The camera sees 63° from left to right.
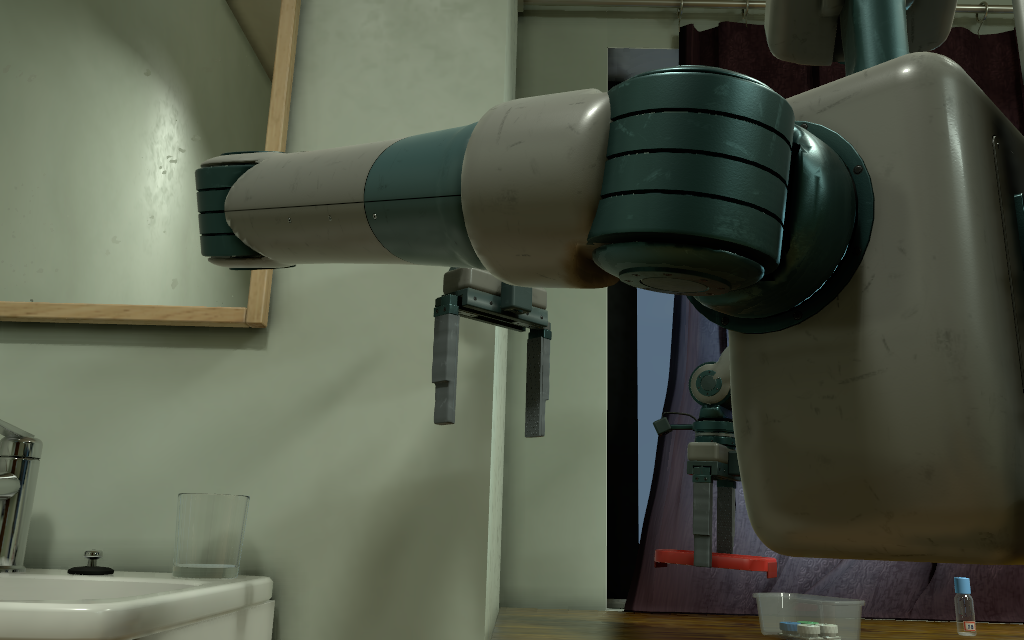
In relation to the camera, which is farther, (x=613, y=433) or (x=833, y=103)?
(x=613, y=433)

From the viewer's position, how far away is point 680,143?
1.390ft

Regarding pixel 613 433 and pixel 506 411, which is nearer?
pixel 506 411

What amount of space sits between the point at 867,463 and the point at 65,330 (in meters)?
1.014

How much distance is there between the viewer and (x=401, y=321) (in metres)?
1.104

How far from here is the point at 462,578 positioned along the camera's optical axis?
102.3cm

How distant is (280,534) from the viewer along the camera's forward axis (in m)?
1.039

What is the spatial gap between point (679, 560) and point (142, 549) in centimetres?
73.0

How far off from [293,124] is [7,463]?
55.8 cm

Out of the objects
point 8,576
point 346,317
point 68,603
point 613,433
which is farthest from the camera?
point 613,433

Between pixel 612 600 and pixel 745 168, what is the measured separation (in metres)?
1.448

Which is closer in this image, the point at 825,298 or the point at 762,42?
the point at 825,298

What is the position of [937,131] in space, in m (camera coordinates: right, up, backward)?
(0.239, 0.106, -0.472)

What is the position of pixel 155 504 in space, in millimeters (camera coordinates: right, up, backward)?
(-446, -231, -1050)

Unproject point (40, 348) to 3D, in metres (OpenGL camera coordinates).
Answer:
(-0.618, -0.037, -1.101)

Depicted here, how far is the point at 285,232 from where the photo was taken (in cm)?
65.5

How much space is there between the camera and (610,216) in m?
0.438

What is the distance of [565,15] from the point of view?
1941 millimetres

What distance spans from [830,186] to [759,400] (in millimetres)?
137

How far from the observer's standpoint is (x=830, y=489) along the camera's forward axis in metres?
0.492

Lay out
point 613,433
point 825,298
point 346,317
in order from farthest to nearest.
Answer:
point 613,433, point 346,317, point 825,298

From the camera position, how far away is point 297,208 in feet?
2.079

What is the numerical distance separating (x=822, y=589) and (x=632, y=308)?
70.2 centimetres
